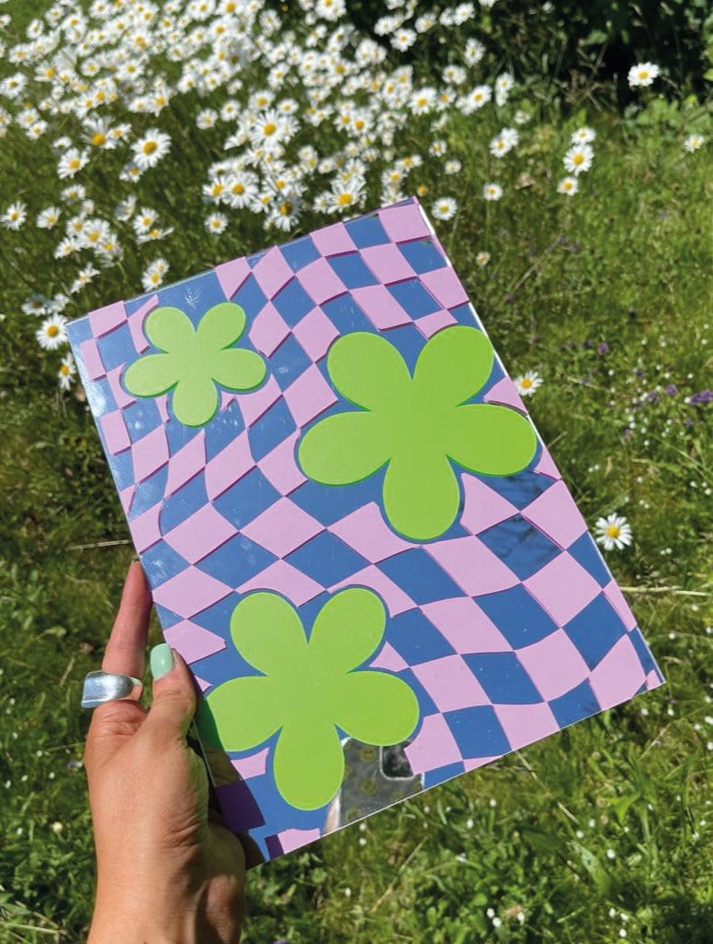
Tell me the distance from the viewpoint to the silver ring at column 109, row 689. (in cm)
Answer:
About 36.7 cm from the camera.
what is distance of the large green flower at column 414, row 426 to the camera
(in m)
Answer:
About 0.353 m from the camera.
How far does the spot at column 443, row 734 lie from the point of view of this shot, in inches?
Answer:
12.7 in, roughly.
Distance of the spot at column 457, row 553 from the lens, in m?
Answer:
About 0.336 m from the camera.
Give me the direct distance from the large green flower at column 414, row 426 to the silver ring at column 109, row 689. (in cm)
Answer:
Best guess: 14.8 cm.
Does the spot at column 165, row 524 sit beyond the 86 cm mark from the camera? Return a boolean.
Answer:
False
